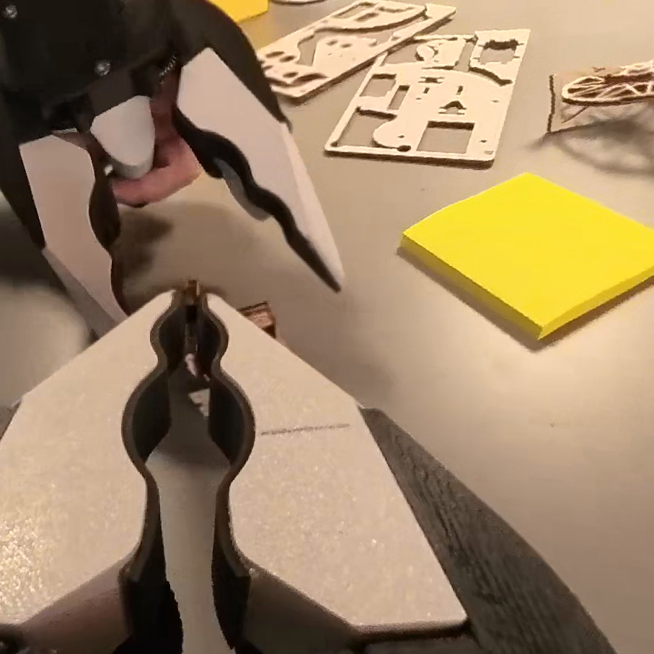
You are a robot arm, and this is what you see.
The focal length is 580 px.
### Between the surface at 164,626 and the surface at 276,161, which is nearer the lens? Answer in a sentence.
Comparing the surface at 276,161 with the surface at 164,626, the nearer to the camera is the surface at 164,626.

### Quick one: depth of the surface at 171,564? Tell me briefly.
The camera depth at the surface at 171,564 is 17.6 centimetres.

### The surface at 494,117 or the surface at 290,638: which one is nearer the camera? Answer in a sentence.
Between the surface at 494,117 and the surface at 290,638, the one that comes first in depth is the surface at 290,638.

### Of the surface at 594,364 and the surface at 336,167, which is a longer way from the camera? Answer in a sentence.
Of the surface at 594,364 and the surface at 336,167, the one with the larger depth is the surface at 336,167.

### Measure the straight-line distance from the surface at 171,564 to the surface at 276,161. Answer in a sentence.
The surface at 276,161 lies at a distance from the surface at 171,564 of about 14.5 centimetres.

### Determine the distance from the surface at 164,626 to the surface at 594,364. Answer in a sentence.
The direct distance between the surface at 164,626 and the surface at 594,364 works out to 17.6 centimetres.

